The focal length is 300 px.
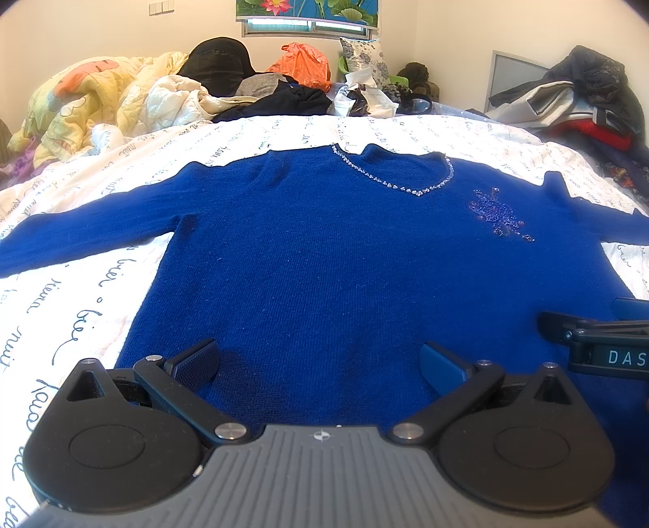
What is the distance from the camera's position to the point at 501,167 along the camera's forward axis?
0.407m

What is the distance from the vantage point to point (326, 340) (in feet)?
0.496

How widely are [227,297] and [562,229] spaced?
0.340 metres

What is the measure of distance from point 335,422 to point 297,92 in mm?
799

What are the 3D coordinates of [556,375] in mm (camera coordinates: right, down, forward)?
(77, 33, 72)

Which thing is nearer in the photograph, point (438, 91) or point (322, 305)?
point (322, 305)

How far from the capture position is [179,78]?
0.611 meters

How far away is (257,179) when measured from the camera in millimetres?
310

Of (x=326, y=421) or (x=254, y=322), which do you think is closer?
(x=326, y=421)

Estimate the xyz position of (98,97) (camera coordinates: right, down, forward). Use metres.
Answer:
(-0.601, -0.477, 0.548)

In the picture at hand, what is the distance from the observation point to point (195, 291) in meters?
0.177

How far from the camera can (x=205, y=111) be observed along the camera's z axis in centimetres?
63.9

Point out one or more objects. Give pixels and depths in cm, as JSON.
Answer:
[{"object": "blue sweater", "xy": [324, 264], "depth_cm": 19.7}, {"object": "white bedsheet", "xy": [73, 317], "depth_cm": 15.9}]

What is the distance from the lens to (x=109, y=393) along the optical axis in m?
0.065

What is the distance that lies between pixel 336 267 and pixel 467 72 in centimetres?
275.4

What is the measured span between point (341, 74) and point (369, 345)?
251.9 centimetres

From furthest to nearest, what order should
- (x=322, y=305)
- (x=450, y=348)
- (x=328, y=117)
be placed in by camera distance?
1. (x=328, y=117)
2. (x=322, y=305)
3. (x=450, y=348)

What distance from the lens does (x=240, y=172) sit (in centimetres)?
32.8
